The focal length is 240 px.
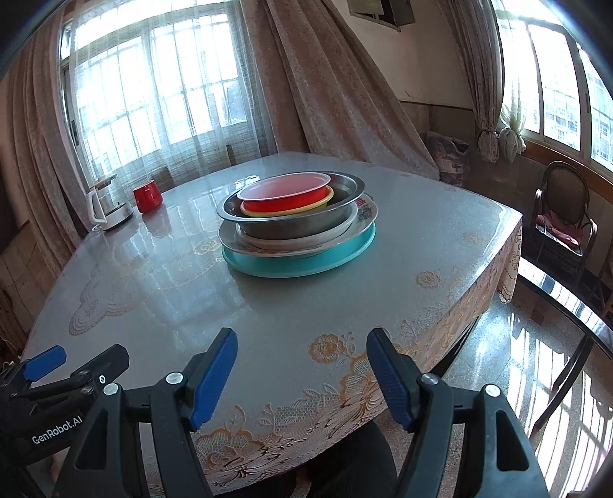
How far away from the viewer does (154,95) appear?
2.543 feet

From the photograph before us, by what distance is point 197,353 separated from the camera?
0.184m

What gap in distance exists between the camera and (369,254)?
26.5 cm

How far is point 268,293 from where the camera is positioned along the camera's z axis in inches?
9.26

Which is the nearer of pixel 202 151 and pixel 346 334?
pixel 346 334

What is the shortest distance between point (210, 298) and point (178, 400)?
0.188 m

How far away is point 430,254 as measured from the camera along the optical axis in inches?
9.73

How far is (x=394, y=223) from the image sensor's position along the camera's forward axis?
12.34 inches

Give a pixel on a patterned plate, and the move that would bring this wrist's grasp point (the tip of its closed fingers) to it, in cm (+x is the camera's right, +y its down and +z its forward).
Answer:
(366,215), offset (7.5, -9.8, 13.4)

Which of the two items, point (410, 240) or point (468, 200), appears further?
point (468, 200)

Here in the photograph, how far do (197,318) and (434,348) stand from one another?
252 mm

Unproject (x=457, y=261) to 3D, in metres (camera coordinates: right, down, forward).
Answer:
(0.182, -0.007, 0.230)

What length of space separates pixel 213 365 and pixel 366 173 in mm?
559

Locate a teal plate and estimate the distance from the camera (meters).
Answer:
(303, 264), 0.236 meters

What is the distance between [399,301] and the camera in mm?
201

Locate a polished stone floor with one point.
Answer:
(509, 344)

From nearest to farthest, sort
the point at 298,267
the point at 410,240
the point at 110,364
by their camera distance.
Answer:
the point at 110,364 → the point at 298,267 → the point at 410,240

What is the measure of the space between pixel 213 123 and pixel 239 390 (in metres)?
1.264

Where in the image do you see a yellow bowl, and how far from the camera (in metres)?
(284,210), 0.235 metres

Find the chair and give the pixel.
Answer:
(562, 215)

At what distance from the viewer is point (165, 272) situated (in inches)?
12.05

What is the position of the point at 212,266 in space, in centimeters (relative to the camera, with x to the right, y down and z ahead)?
(-11.7, -0.2, 29.5)

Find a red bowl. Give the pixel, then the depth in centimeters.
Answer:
(286, 191), 25.7 centimeters
